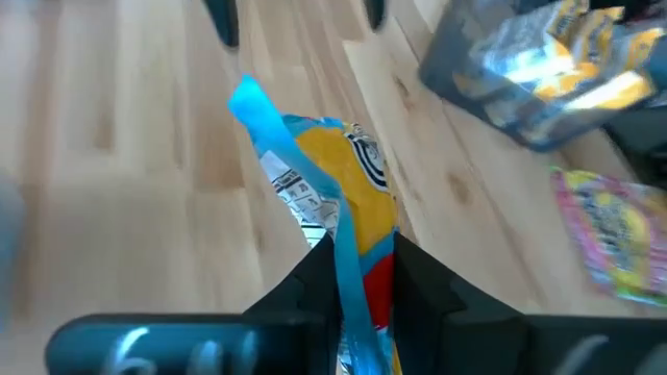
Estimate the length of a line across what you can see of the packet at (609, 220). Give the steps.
True span ≈ 11.4 cm
Edges: (609, 178), (609, 291)
Span in the image = 291 - 178 = 113 px
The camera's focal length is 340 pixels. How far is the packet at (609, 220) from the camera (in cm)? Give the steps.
Distance from the camera = focal length * true span / span in the image = 340 * 11.4 / 113 = 34.3 cm
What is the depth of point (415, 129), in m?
0.344
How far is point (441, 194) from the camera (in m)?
0.313
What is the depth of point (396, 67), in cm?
38.5
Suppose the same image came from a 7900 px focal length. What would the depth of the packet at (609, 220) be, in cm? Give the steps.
Distance from the camera = focal length * true span / span in the image = 7900 * 11.4 / 113 = 797.0 cm
